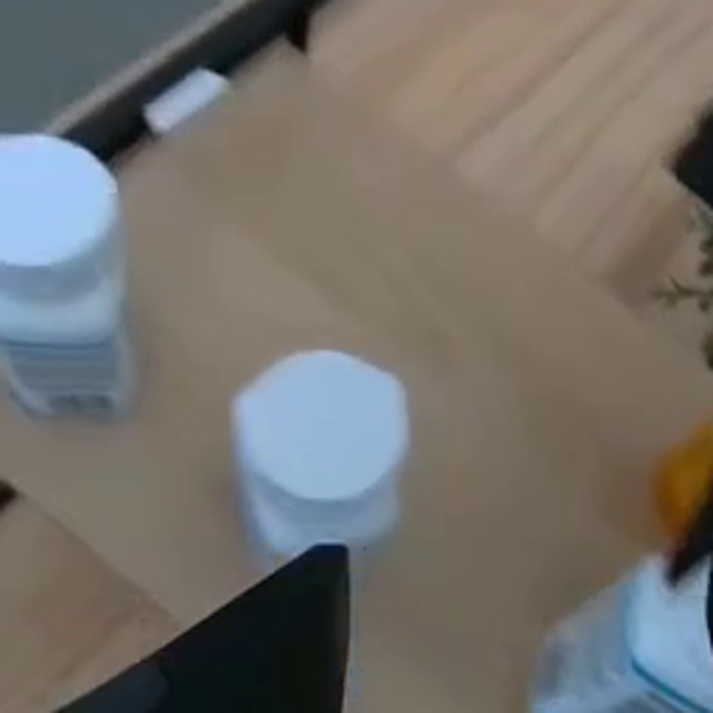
(1) Looking at this image, is the round white cap at pixel (320, 409) placed to the right or the left of the white bottle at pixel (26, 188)?
Solution: right
(2) Based on the image, is the round white cap at pixel (320, 409) more than 0.02 meters across? Yes or no?
Solution: yes
(3) Up or down in the image: which way must the white bottle move to reach the round white cap at pixel (320, 409)?
Solution: down
